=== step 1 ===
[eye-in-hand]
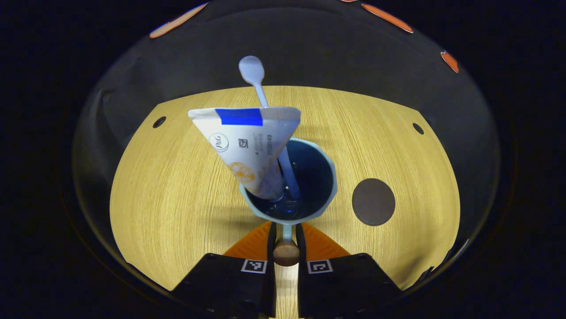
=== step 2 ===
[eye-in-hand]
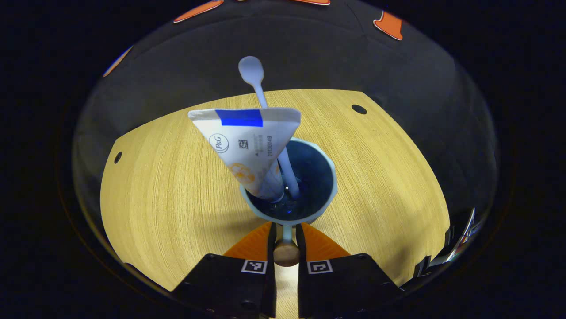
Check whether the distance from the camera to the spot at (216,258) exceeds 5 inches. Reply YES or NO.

NO

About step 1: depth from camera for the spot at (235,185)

10.0 inches

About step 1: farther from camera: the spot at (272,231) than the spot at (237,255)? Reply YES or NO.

YES

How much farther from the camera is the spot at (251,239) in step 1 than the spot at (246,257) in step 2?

1.2 inches

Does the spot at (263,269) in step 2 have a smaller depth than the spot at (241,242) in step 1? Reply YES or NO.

YES

